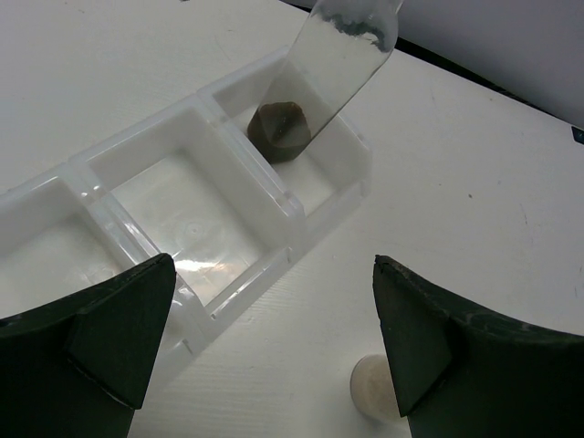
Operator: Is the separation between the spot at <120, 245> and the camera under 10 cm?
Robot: No.
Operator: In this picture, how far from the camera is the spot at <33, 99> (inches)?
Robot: ~13.4 in.
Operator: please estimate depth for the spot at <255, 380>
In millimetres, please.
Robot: ~340 mm.
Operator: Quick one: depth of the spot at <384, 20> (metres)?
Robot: ~0.239 m.
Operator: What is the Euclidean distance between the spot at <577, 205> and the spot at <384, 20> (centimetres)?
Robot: ~57.9 cm.
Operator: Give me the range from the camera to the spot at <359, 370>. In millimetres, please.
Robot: ~370 mm.
